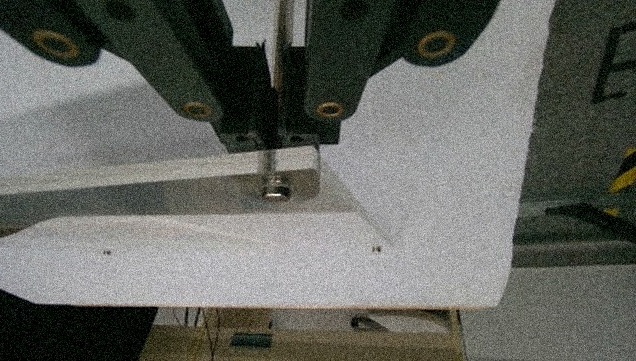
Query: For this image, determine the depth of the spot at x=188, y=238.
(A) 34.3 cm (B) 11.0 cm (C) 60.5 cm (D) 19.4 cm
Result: (A)
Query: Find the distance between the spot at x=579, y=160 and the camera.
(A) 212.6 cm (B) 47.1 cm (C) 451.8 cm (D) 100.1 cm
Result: (D)
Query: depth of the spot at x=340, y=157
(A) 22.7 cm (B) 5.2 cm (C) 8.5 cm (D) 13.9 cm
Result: (A)
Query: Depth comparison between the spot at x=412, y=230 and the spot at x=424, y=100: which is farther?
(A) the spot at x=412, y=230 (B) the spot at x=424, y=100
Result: (A)
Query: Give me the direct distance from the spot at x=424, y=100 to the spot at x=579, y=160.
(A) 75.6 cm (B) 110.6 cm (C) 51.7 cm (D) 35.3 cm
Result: (B)
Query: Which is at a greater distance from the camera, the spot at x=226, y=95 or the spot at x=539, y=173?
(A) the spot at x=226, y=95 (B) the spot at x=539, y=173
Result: (B)
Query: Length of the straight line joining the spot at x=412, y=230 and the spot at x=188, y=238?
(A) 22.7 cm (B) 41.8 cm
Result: (A)
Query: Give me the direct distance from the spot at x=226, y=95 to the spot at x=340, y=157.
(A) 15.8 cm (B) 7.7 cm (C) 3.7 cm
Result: (A)
